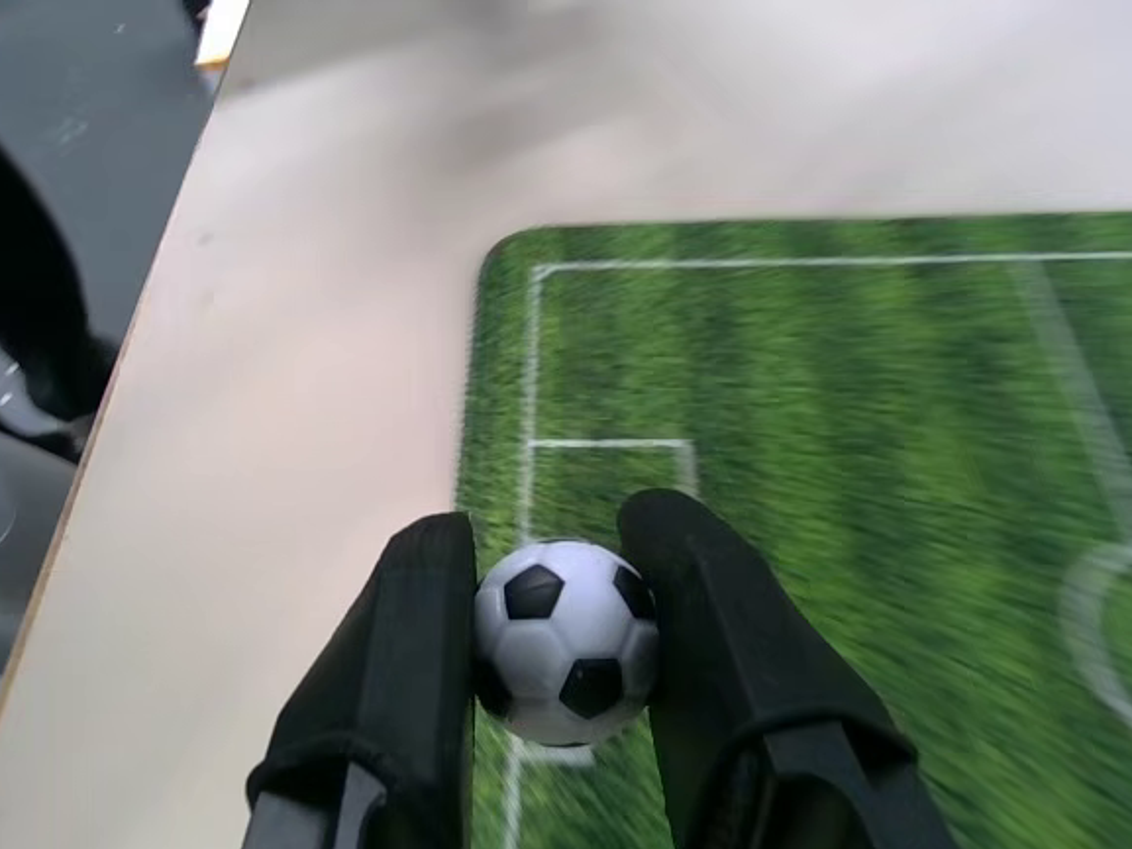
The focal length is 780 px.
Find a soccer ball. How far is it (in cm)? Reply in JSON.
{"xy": [567, 630], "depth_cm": 7.7}
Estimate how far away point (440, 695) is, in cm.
6.3
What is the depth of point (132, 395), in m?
0.183
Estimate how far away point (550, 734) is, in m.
0.080
